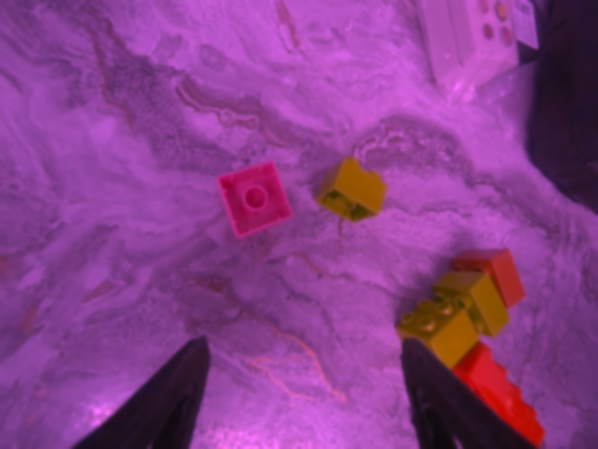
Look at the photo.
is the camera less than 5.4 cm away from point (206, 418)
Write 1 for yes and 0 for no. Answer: 0
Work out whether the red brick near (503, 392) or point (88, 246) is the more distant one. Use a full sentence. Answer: Measured from the camera, the farther of the red brick near (503, 392) and point (88, 246) is the red brick near (503, 392).
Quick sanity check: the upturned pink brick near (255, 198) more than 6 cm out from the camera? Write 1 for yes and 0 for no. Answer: 1
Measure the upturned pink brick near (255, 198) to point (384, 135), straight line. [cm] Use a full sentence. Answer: The segment joining the upturned pink brick near (255, 198) and point (384, 135) has a length of 11.5 cm.
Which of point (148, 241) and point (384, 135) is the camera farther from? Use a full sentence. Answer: Seen from the camera, of point (148, 241) and point (384, 135) the further one is point (384, 135).
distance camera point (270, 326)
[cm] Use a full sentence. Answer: The estimated depth of point (270, 326) from the camera is 14.8 cm.
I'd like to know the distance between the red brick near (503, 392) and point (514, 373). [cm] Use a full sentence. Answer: A string stretched from the red brick near (503, 392) to point (514, 373) would measure 6.0 cm.
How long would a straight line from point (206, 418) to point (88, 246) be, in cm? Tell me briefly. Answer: The 3D distance between point (206, 418) and point (88, 246) comes to 10.1 cm.
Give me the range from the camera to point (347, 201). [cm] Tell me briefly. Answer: The camera is separated from point (347, 201) by 15.7 cm.
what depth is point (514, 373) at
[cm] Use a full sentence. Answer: The estimated depth of point (514, 373) from the camera is 19.5 cm.
